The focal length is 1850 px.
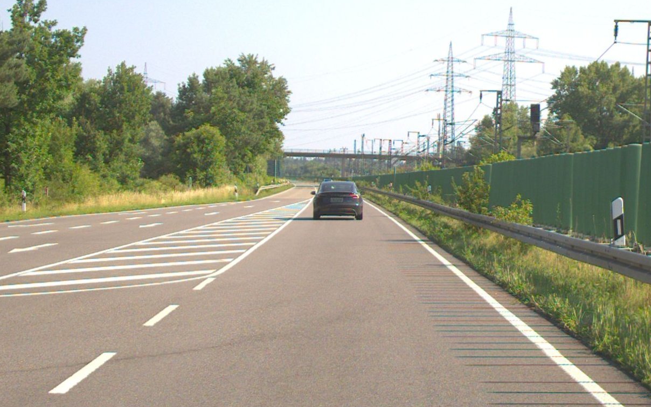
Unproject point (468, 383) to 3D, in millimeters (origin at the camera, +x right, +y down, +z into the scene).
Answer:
(1067, 1334, 13812)

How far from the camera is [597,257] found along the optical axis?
24.5 meters

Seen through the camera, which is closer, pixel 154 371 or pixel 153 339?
pixel 154 371

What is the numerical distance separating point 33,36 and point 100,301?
48.7 m

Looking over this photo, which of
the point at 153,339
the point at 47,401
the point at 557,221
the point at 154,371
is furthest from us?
the point at 557,221

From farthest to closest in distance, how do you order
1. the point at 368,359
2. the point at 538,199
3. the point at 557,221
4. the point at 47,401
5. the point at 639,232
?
the point at 538,199
the point at 557,221
the point at 639,232
the point at 368,359
the point at 47,401

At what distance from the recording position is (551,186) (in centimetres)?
3333

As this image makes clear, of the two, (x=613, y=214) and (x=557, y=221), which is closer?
(x=613, y=214)

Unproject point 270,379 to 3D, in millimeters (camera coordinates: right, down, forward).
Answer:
(-421, 1329, 14076)

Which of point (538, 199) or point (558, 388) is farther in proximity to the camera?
point (538, 199)

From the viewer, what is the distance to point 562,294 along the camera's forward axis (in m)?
22.3

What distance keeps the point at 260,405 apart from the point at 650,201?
10891 mm

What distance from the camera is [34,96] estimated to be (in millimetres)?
71855

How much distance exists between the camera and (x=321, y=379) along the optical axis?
14.1 meters

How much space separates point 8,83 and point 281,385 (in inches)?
2237

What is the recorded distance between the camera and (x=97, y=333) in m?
18.0

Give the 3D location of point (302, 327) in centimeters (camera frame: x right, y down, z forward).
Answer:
(-24, 126, 1880)

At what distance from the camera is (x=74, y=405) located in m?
12.4

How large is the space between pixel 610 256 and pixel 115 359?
377 inches

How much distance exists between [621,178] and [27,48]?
156 ft

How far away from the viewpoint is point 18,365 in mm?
15102

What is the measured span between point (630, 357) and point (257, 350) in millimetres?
3277

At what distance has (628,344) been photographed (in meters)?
15.8
